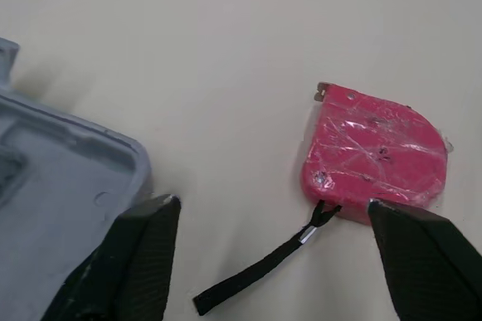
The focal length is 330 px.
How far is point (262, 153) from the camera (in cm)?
14.7
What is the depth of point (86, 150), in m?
0.14
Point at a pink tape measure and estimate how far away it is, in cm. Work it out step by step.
Location: (375, 160)
Endpoints: (311, 143), (445, 183)
Span in the image = √((445 − 311)² + (183 − 143)²) = 140 px
Physical span ≈ 5.5 cm
Distance = focal length × physical span / span in the image = 330 × 5.5 / 140 = 13.0 cm
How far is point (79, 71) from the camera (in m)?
0.17
